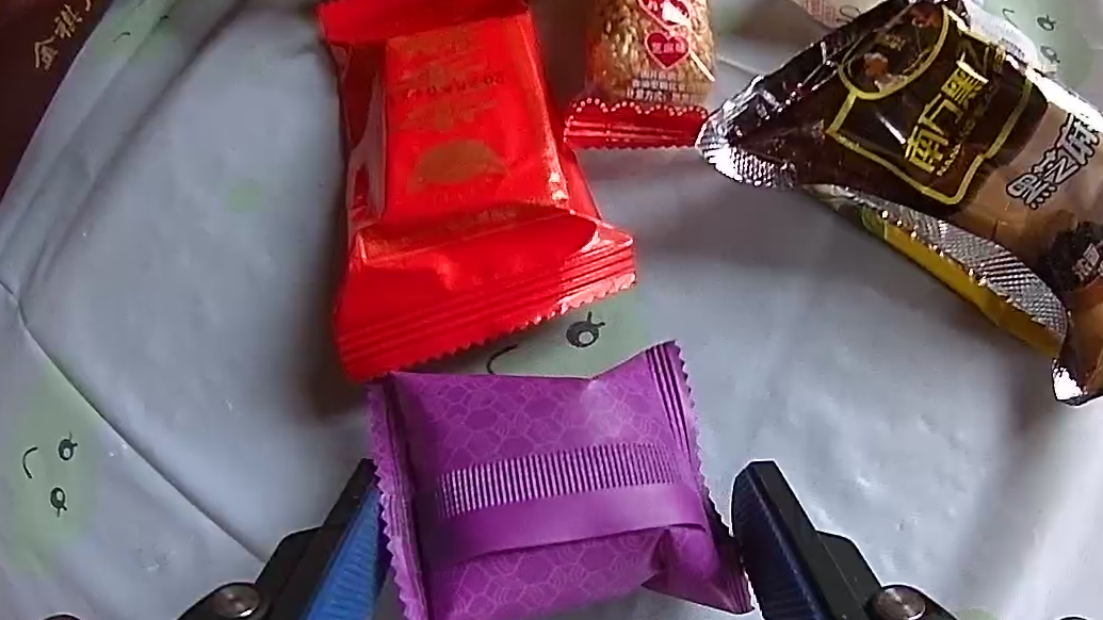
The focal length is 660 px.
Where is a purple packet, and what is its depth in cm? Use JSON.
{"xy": [524, 494], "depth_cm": 9.5}
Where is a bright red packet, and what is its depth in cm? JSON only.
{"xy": [476, 230], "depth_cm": 13.7}
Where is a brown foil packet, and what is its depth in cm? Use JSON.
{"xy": [1016, 192], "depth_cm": 12.2}
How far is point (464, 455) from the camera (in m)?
0.10
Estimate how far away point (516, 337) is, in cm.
14.5
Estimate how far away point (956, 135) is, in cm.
12.1
